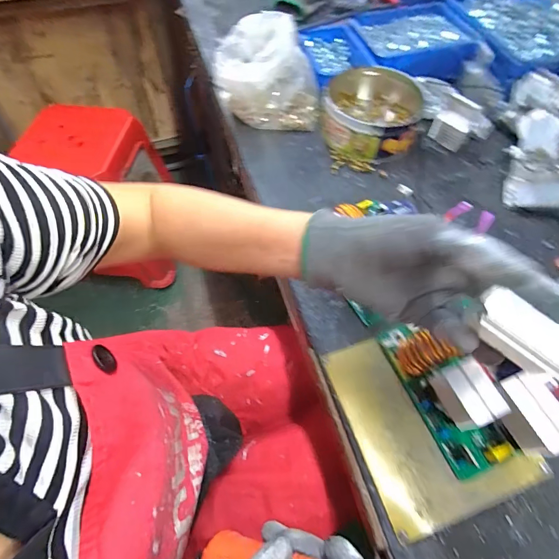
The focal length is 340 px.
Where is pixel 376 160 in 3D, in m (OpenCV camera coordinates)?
(0.148, -0.181, 0.522)

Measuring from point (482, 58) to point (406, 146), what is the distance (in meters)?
0.222

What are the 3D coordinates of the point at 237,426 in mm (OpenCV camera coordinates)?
(-57, 202, 470)

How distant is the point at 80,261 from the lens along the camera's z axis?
0.263 meters

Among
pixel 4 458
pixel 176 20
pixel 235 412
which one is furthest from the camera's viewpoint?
pixel 176 20

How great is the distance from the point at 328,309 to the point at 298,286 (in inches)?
1.78

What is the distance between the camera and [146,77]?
128.3cm

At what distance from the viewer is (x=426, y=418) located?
335 mm

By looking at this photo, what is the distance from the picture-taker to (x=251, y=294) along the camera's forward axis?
4.144 ft

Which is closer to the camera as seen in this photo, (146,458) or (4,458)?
(4,458)

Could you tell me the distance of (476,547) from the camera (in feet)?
0.950

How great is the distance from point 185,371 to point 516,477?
391 millimetres

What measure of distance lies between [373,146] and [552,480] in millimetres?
438

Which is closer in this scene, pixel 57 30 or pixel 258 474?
pixel 258 474

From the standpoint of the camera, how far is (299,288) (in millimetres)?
412

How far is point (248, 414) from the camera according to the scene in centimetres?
48.4

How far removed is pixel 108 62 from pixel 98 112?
0.339 metres

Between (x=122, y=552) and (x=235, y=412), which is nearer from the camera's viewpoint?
(x=122, y=552)

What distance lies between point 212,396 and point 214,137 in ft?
4.198

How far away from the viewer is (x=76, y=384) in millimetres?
219

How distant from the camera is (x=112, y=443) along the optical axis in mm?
222

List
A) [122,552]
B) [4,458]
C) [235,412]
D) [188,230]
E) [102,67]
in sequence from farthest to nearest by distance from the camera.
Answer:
[102,67] > [235,412] > [188,230] > [122,552] > [4,458]

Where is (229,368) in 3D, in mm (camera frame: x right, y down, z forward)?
(-71, 126, 485)
